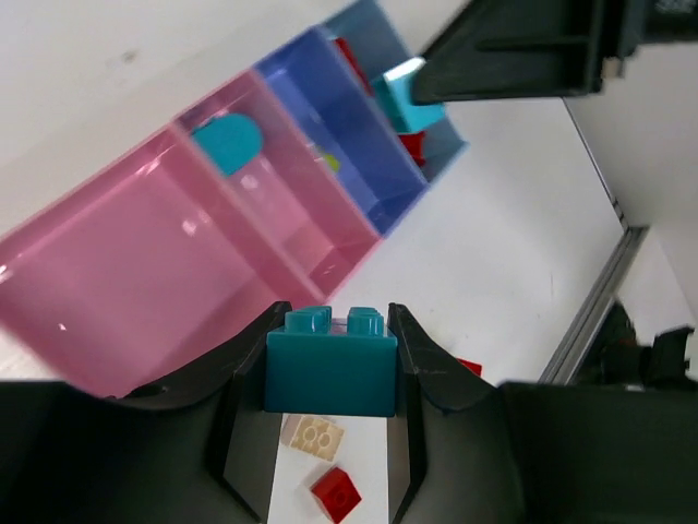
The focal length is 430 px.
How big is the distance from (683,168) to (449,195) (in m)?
0.444

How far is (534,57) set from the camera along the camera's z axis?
20.3cm

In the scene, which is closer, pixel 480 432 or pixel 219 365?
pixel 480 432

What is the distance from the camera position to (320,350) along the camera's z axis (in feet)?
0.340

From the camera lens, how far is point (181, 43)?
1.156 feet

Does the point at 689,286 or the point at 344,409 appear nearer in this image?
the point at 344,409

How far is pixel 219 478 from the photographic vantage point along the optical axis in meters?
0.068

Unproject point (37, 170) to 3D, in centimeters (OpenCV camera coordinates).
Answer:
(-21.5, -6.6, 29.3)

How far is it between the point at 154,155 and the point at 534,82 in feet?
0.858

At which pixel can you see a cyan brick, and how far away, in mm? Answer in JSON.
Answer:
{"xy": [331, 371], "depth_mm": 103}

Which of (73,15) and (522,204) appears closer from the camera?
(73,15)

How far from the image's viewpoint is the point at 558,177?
0.633 metres

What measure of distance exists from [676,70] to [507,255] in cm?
36.8

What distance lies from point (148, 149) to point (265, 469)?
9.88 inches

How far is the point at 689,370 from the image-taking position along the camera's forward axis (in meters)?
0.523

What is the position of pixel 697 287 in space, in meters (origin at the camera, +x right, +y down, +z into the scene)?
(0.641, 0.040, 0.779)

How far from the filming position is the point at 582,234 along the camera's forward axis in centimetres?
65.8

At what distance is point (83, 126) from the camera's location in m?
0.310
